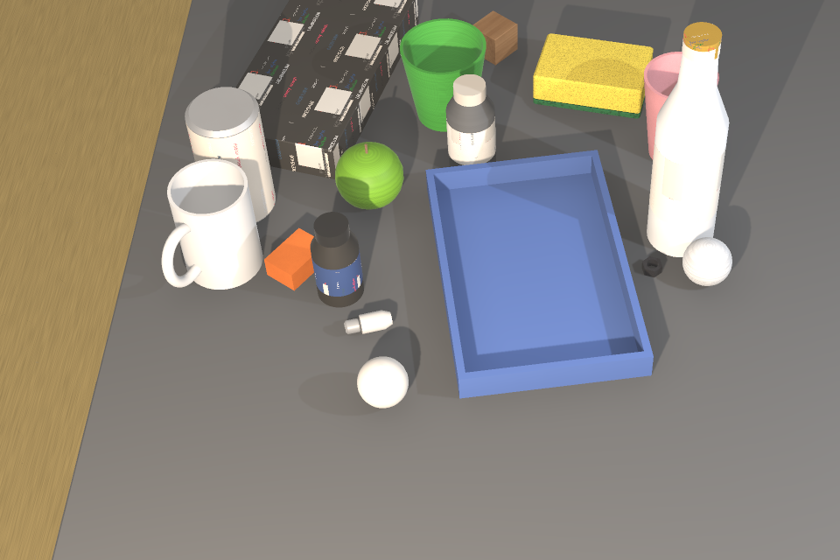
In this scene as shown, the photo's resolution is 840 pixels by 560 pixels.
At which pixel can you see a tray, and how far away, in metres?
(535, 276), 1.293 metres

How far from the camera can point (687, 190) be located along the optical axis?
1.237 m

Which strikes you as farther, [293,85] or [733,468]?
[293,85]

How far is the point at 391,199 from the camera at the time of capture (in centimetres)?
134.3

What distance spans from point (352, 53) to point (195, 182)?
0.820ft

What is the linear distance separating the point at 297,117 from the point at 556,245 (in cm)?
28.3

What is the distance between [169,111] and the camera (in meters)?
1.469

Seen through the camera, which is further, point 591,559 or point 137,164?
point 137,164

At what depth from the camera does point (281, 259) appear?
129.9 cm

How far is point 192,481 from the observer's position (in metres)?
1.173

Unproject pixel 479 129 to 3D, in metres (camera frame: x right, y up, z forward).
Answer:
(0.055, 0.139, 1.338)

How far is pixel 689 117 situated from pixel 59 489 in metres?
1.414

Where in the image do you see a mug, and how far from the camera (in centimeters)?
(216, 236), 125.5 centimeters

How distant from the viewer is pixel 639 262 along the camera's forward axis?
4.267 ft

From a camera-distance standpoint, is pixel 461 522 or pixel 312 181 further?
pixel 312 181

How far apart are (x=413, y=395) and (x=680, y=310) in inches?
9.70

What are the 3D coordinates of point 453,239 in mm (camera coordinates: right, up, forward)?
(31, 37, 1328)

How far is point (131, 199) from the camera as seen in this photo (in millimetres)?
2682

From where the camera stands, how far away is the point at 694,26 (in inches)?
45.42
